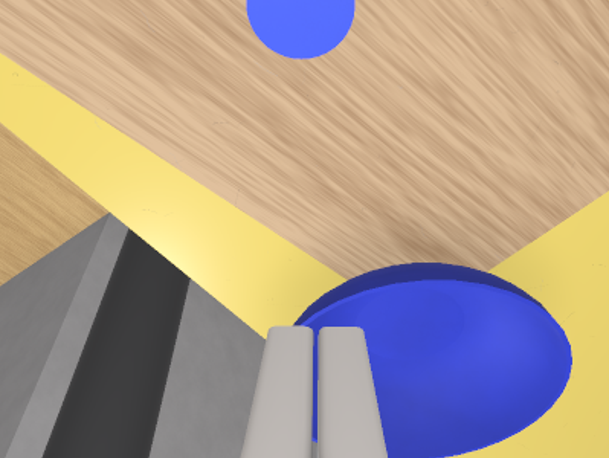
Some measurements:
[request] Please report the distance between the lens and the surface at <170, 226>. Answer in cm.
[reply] 35 centimeters
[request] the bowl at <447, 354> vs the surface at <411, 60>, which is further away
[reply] The bowl at <447, 354>
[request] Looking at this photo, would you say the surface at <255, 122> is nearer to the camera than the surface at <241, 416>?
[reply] Yes
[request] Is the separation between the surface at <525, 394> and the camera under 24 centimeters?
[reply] No
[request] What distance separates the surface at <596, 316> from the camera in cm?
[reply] 40 centimeters
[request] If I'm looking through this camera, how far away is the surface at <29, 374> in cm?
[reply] 107 centimeters
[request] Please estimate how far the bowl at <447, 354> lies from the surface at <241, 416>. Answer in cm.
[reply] 110 centimeters
